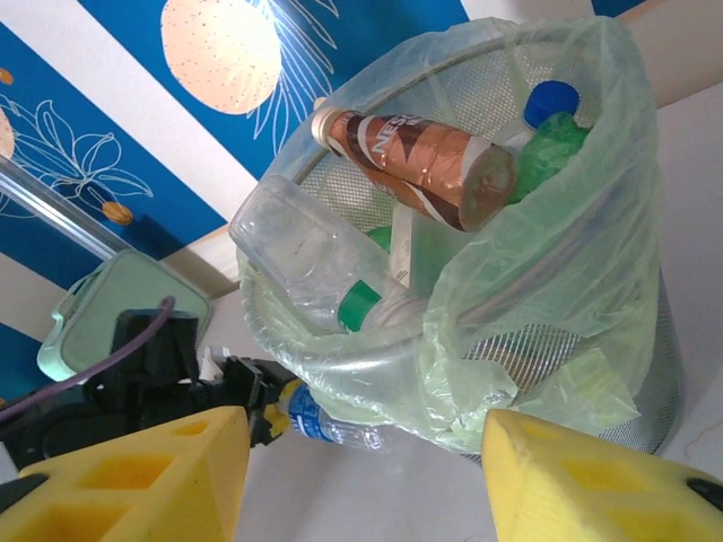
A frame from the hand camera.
Q: A pointer held at the green bottle at <558, 138> should indicate the brown-labelled bottle at <441, 169>. Which way in the image does it aim horizontally, left or right?
A: Left
Q: If the brown-labelled bottle at <441, 169> and the green bottle at <558, 138> were accidentally swapped, on which side of the brown-labelled bottle at <441, 169> would the green bottle at <558, 138> then be, right or left?
A: Left
